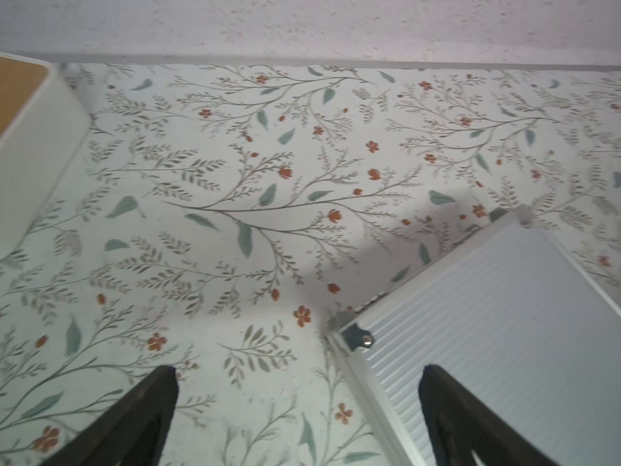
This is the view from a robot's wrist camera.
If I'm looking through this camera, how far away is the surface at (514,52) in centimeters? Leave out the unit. 42.3
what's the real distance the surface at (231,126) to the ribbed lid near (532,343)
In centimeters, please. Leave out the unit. 34.2
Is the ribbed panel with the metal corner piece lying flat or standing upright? Lying flat
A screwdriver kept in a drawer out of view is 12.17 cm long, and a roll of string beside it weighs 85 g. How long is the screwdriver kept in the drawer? 12.17 cm
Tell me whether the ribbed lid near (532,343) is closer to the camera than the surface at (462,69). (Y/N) Y
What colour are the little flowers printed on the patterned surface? The little flowers are orange-red.
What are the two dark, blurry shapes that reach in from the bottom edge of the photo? They are the fingers of the gripper.
